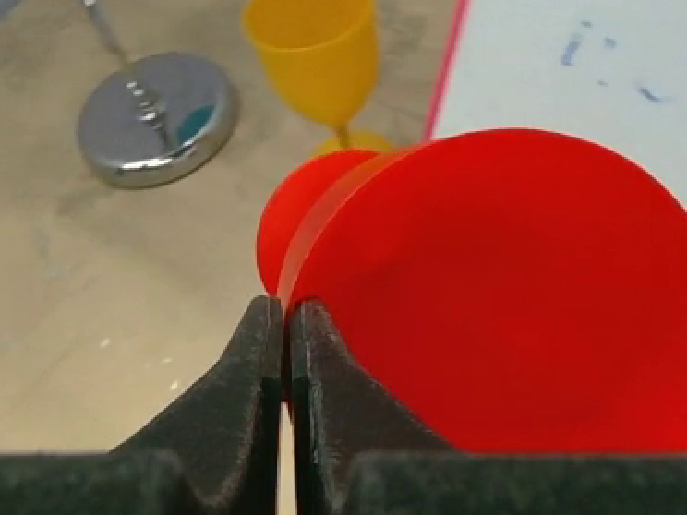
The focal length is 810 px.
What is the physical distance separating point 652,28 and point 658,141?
55 millimetres

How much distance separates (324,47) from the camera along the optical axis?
48.6cm

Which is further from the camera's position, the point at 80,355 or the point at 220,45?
the point at 220,45

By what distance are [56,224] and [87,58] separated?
0.205 m

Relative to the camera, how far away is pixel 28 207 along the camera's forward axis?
0.685m

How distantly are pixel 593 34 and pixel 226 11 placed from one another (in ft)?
1.524

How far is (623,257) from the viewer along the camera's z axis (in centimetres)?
15.7

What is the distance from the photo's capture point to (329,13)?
0.543 m

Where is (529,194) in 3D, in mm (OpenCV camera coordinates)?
(35, -12, 153)

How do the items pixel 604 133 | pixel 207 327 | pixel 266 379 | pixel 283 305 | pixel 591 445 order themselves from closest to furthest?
1. pixel 266 379
2. pixel 283 305
3. pixel 591 445
4. pixel 604 133
5. pixel 207 327

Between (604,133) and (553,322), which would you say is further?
(604,133)

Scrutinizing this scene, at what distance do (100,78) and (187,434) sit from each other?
2.421ft

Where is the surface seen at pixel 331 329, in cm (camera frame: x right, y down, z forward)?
(-0.2, 1.1, 12.2)

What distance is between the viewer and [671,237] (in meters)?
0.155

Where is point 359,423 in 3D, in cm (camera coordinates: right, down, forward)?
(0.2, 1.8, 8.7)

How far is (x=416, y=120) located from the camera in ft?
2.163

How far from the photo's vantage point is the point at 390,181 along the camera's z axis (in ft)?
0.475

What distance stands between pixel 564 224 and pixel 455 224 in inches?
0.83

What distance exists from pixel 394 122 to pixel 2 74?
41.9 centimetres

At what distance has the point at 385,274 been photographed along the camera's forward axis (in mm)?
152

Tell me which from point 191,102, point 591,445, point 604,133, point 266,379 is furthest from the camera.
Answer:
point 191,102

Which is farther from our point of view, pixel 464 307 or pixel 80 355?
pixel 80 355

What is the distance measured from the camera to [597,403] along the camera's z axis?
16.1 cm
